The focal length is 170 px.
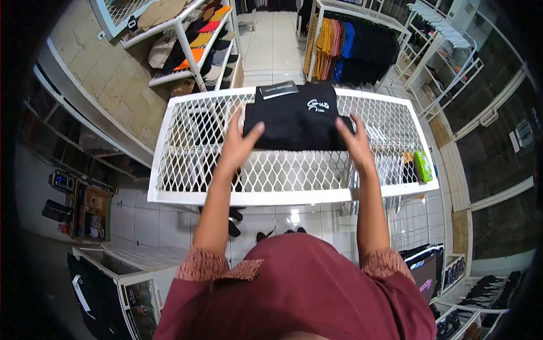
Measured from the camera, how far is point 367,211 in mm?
369

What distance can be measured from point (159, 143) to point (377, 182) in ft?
2.13

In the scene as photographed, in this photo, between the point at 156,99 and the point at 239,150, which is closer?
the point at 239,150

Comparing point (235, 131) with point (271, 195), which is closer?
point (235, 131)

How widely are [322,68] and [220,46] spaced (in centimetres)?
110.3

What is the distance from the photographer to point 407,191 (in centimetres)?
44.0

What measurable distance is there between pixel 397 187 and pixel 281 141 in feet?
1.23

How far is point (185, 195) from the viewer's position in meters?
0.42

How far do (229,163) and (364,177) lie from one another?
0.981 ft

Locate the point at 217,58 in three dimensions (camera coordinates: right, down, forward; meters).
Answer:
(-0.451, -0.770, 0.984)

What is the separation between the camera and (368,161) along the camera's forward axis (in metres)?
0.36

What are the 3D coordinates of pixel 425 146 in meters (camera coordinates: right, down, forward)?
(0.552, -0.087, 0.494)

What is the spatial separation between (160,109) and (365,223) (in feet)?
3.30

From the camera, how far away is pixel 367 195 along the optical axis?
1.211 feet

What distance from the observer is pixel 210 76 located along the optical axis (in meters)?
0.90

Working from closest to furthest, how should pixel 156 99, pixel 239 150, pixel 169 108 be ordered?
pixel 239 150 < pixel 169 108 < pixel 156 99

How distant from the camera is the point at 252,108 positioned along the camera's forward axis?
50.6 centimetres

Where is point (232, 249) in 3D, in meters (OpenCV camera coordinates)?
(-0.415, 0.680, 1.325)

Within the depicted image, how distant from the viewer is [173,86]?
737mm

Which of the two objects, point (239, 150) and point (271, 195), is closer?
point (239, 150)

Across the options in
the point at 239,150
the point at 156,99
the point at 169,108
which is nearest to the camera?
the point at 239,150

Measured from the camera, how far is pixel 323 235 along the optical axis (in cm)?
141.6

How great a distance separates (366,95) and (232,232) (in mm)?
928
